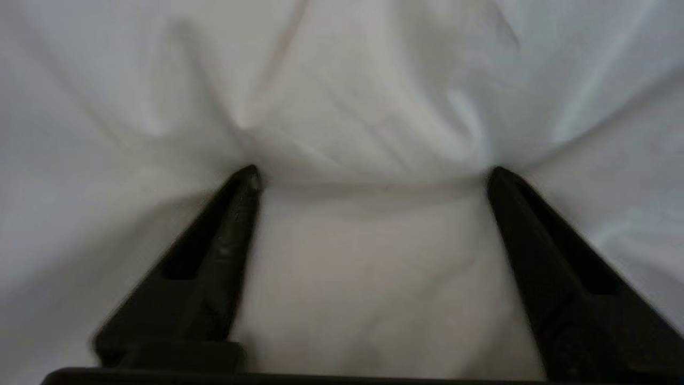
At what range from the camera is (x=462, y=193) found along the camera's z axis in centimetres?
12.9
